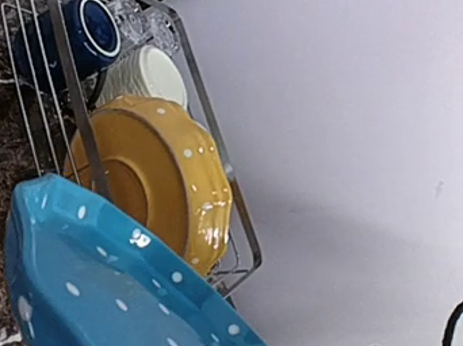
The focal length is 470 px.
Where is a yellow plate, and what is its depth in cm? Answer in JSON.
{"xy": [160, 157], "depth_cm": 37.5}
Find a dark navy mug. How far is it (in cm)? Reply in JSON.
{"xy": [91, 27], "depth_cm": 44.0}
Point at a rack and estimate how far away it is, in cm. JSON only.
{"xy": [46, 123], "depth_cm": 47.1}
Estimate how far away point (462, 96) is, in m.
0.70
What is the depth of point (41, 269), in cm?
13.6
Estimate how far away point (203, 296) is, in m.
0.28
